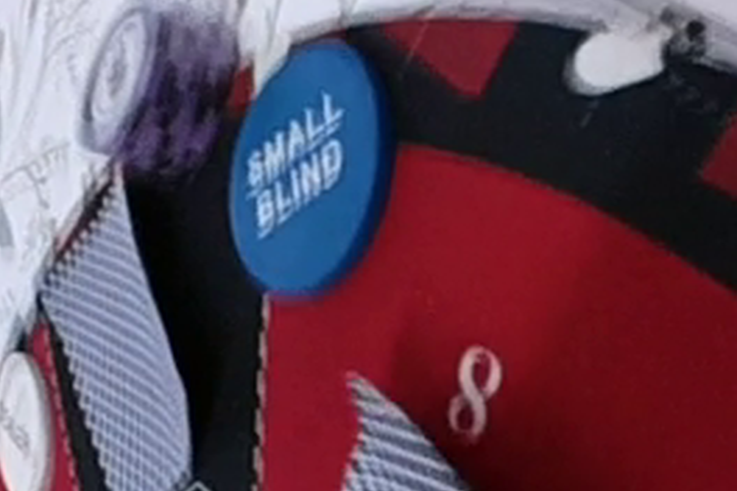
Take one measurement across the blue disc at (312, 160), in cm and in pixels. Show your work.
True size ~ 4.7 cm
Edge pixels: (295, 293), (329, 41)
Size in the image = sqrt((329 - 295)**2 + (293 - 41)**2) = 254 px
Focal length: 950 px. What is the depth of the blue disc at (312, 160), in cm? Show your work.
Distance = focal length * true size / size in the image = 950 * 4.7 / 254 = 17.6 cm
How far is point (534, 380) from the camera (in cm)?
13.6
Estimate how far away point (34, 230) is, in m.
0.297
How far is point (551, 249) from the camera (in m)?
0.134
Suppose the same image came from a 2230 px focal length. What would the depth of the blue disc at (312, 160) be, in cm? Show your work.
Distance = focal length * true size / size in the image = 2230 * 4.7 / 254 = 41.3 cm
